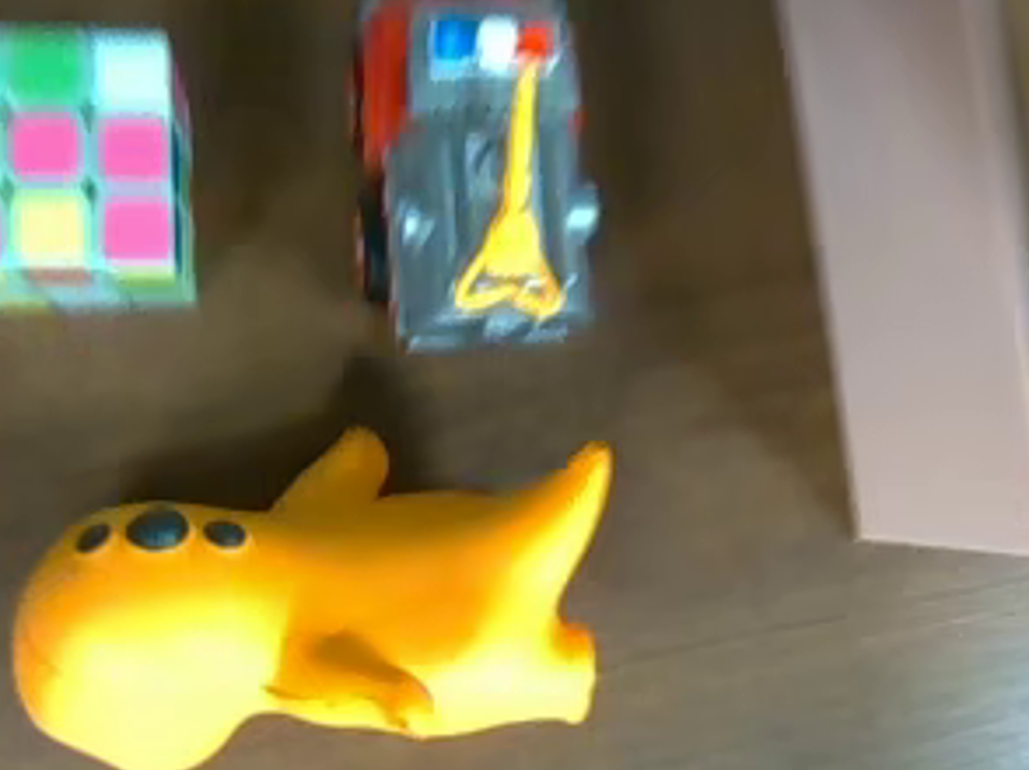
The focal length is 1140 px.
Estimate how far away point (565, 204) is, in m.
0.276
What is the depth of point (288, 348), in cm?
32.8
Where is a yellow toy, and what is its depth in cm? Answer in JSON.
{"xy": [306, 621], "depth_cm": 26.2}
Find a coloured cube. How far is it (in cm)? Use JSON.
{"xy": [50, 159], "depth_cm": 26.3}
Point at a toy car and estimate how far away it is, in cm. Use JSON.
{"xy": [474, 211], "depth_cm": 26.7}
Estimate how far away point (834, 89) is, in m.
0.339
